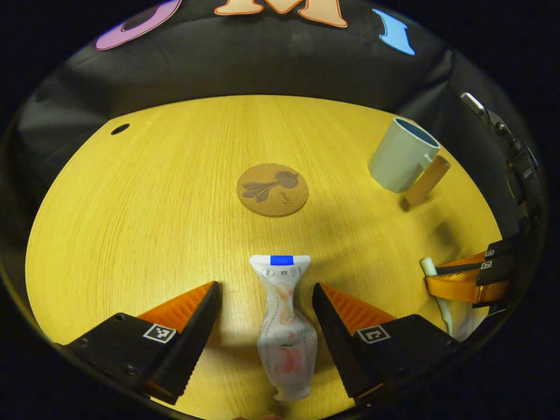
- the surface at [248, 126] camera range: 337 millimeters
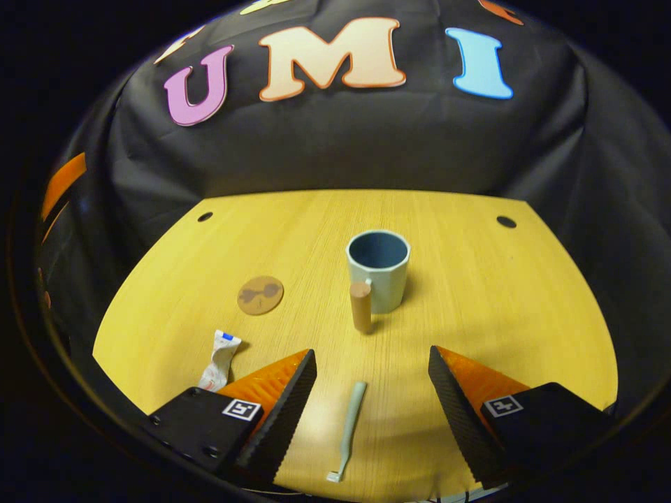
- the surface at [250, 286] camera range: 370 millimeters
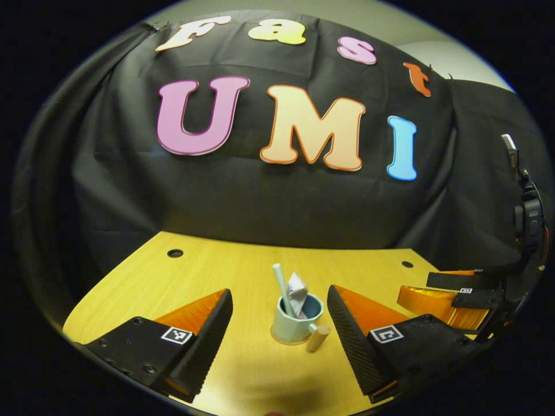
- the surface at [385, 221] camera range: 667 millimeters
